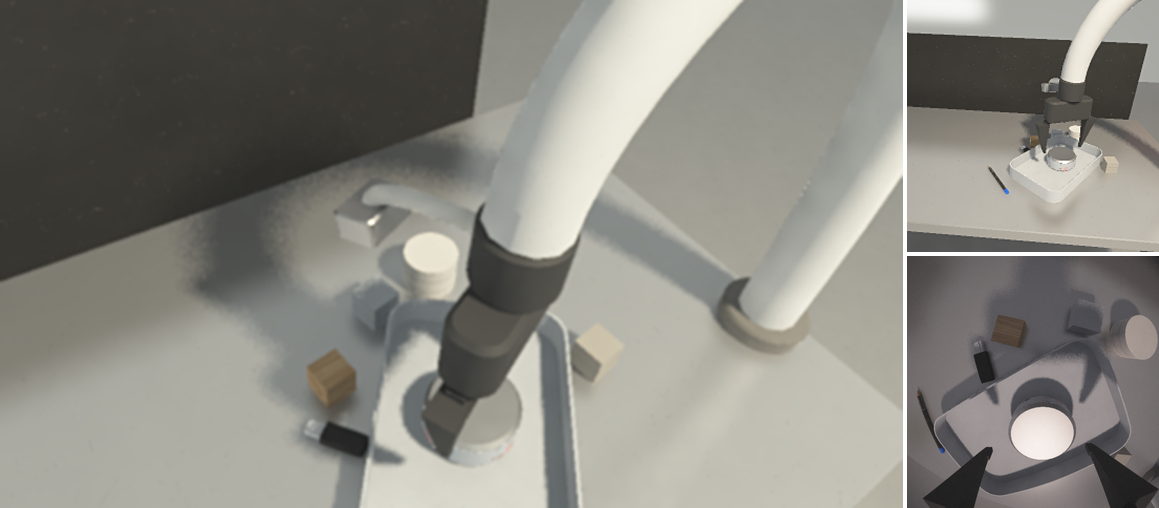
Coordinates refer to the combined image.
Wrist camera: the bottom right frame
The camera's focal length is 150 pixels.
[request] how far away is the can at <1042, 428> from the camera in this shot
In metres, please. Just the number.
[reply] 0.17
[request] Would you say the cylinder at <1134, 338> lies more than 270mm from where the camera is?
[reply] No
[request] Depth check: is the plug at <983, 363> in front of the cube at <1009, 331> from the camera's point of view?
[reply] No
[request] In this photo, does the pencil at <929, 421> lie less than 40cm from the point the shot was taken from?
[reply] Yes
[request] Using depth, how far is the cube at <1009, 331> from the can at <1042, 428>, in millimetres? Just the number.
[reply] 117
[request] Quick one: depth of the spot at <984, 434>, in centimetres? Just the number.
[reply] 21
